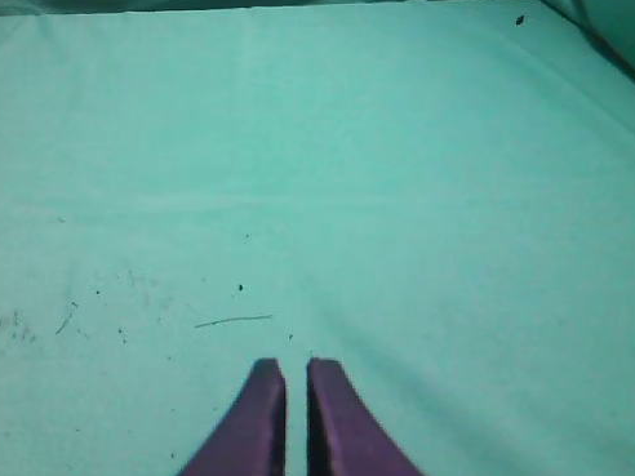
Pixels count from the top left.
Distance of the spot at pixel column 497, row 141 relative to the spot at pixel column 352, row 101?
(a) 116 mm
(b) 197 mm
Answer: (a)
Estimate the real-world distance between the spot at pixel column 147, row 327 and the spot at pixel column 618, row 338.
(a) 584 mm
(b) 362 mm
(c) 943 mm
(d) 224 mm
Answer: (d)
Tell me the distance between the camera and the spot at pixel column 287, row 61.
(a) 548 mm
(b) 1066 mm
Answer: (a)
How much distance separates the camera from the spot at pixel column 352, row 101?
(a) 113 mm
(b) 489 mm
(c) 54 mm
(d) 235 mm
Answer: (b)
